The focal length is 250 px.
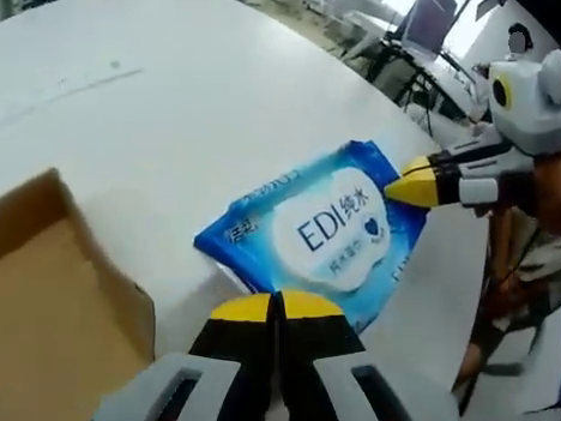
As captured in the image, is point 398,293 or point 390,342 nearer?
point 390,342

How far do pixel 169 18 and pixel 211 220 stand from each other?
0.48 meters

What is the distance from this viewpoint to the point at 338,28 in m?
1.84

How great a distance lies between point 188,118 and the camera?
25.9cm

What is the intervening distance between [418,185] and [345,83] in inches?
14.51

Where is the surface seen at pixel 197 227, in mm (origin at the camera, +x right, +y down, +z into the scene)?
(-68, 15, 200)

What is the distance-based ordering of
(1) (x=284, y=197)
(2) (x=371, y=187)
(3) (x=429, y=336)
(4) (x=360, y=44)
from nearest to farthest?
(1) (x=284, y=197)
(2) (x=371, y=187)
(3) (x=429, y=336)
(4) (x=360, y=44)

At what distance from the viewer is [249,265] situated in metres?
0.12

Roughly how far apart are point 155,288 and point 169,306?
0.055 feet

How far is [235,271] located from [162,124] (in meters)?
0.20

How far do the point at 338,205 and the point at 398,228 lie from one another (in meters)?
0.07

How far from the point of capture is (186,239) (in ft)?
0.63

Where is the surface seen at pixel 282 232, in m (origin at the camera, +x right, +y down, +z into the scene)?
(0.001, 0.012, 0.140)

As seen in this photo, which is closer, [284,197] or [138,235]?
[284,197]

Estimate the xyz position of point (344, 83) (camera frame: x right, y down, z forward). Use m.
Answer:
(0.132, -0.254, 0.454)

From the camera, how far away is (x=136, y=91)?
0.25m

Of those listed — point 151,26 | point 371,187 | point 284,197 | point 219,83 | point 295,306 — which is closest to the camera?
point 295,306

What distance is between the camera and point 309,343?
0.244 feet

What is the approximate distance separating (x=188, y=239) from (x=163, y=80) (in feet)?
0.73

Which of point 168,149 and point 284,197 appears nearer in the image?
point 284,197

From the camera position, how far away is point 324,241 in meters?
0.15

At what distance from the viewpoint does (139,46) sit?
0.990 feet

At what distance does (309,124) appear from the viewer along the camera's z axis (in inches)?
12.96
